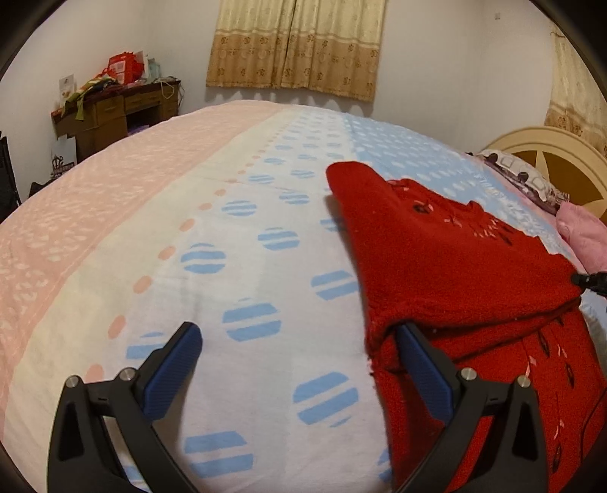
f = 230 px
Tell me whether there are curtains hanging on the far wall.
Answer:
Yes, there are curtains hanging on the far wall.
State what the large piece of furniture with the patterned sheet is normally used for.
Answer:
Sleeping and resting
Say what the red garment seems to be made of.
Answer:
It seems to be made of a soft, fuzzy fabric.
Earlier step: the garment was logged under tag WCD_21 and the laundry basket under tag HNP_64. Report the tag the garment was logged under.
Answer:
The garment was logged under tag WCD_21.
Say the depth of point (120, 252). (Unit: millimeters) Leave out the unit.
Answer:
125
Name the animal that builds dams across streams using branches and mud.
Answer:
The beaver
Please determine how far apart the red knitted sweater at (455, 273) and the bed sheet at (190, 247) are. (Unit: millimeters) Leave out the unit.
Answer:
169
Give me the difference in range between the bed sheet at (190, 247) and the red knitted sweater at (455, 273), the first being farther. (Unit: millimeters) Leave out the unit.
Answer:
32
